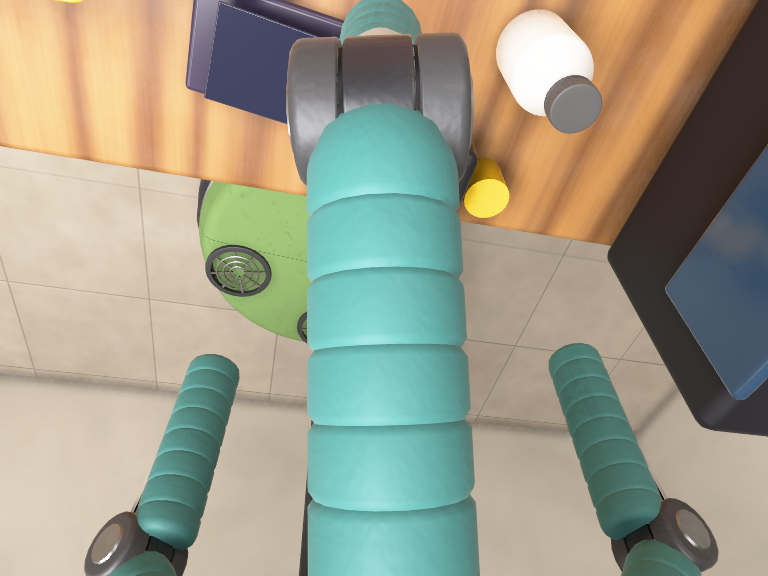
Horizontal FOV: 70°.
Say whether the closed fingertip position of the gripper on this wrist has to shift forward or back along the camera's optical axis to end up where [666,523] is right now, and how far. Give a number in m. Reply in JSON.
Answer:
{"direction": "back", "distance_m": 0.024}

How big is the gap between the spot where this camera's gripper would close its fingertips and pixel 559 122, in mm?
231

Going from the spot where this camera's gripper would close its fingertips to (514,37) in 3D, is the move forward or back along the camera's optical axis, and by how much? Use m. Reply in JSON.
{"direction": "forward", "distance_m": 0.230}

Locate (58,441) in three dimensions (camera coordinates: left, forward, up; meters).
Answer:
(0.936, 1.581, -0.441)

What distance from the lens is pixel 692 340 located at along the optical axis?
388mm

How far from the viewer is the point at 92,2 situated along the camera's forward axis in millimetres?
368

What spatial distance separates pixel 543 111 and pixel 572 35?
47 millimetres

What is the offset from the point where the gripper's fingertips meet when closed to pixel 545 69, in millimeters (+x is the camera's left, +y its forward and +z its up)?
(-95, 196, 130)

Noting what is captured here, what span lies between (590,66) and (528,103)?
0.136ft

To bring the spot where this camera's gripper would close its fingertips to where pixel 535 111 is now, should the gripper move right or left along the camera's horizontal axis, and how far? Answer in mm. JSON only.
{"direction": "right", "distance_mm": 96}

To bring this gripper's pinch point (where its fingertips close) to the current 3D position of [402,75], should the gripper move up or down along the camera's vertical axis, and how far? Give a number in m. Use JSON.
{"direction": "up", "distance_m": 0.017}

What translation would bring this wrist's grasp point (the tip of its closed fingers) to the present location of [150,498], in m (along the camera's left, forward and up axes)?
(0.051, -0.016, -0.046)

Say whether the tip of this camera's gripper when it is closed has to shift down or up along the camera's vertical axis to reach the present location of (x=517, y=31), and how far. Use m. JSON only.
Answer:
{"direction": "up", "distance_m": 0.169}

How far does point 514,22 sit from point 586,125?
0.107 m

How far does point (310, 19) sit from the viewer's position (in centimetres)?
37.2

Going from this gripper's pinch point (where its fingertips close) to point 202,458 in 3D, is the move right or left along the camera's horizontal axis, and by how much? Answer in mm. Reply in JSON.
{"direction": "left", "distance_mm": 43}

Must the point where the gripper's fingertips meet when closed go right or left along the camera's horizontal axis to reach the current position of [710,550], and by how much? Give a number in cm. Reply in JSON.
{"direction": "right", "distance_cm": 6.3}

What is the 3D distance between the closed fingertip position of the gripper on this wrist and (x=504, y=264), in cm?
138.9

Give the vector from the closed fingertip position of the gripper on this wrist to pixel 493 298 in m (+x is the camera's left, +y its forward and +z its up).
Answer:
(-0.310, 1.430, -0.031)

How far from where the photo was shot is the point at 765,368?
0.300 metres
